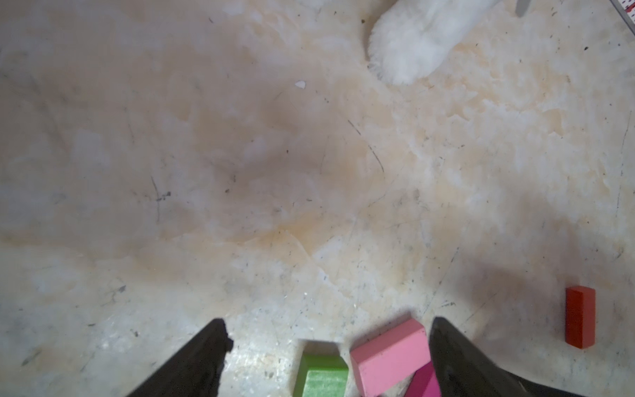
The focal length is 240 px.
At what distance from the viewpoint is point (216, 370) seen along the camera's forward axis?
0.297ft

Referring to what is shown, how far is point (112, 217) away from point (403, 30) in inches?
8.21

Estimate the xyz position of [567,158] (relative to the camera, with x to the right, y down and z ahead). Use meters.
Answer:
(0.293, -0.044, 0.265)

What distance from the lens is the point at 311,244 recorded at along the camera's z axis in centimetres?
16.7

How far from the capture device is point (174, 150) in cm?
14.0

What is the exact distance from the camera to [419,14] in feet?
0.494

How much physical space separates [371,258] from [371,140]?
0.086m

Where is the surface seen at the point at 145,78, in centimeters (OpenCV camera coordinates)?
(-9.6, -6.3, 13.5)

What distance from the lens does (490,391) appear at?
0.060 m

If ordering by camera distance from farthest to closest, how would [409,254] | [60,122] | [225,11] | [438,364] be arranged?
[409,254]
[225,11]
[60,122]
[438,364]

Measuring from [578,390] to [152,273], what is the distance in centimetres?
47.0

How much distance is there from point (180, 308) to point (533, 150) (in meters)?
0.347

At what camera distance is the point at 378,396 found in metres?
0.186

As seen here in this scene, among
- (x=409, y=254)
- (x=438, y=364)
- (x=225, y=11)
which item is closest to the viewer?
(x=438, y=364)

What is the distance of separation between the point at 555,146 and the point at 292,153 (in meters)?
0.303

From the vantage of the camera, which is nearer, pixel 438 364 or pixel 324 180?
pixel 438 364

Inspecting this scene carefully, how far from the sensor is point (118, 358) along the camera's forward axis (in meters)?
0.133

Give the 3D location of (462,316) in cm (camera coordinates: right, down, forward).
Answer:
(13.4, 10.2, 21.4)

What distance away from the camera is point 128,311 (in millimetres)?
134

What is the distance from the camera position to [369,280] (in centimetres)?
18.3

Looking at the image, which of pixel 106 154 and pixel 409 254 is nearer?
pixel 106 154

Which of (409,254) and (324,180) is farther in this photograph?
(409,254)

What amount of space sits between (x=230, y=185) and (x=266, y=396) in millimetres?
132
